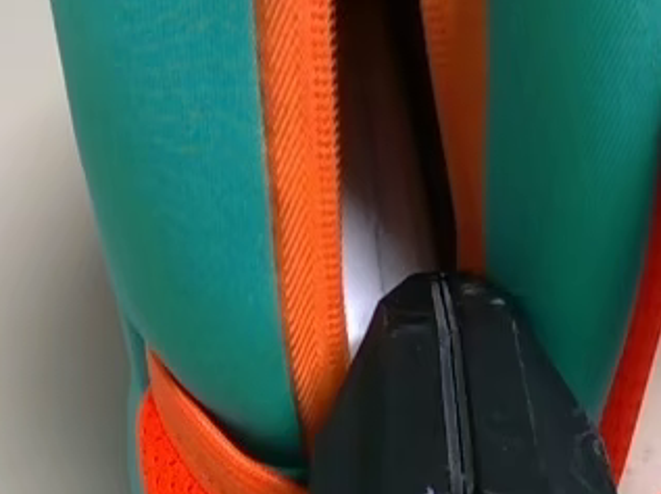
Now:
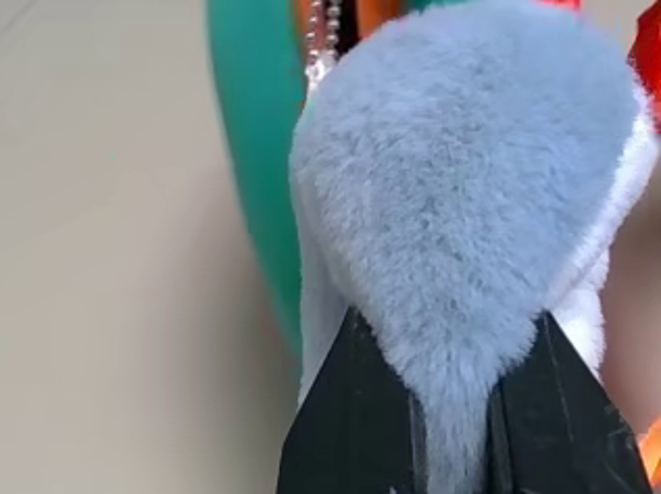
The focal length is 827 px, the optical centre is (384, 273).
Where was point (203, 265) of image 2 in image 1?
[32, 210]
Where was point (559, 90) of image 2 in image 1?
moved
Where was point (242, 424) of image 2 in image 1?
[46, 429]
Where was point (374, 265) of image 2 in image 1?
moved
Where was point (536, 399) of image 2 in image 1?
on the gripper
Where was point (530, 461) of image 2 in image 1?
on the gripper
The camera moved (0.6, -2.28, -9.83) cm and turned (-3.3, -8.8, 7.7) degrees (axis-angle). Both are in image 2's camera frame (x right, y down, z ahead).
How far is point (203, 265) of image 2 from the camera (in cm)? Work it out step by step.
Same point in image 1: (32, 210)
Lens distortion: small
With the camera's turn undone = (32, 210) rotated by (3.3, 8.8, -7.7) degrees = (164, 204)
Parallax in y = 204 - 265 = -61 px
Pixels from centre = 204 - 273 = -69 px
Depth = (focal length × move down - pixels from centre × move ahead) / parallax = (827 × (-2.28) - (-69) × (-9.83)) / (-61) = (-1885.56 - 678.27) / (-61) = -2563.83 / (-61) = 42.0 cm
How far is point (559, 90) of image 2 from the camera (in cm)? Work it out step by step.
Same point in image 1: it moved, so can't triangulate
Estimated depth ≈ 11.2 cm
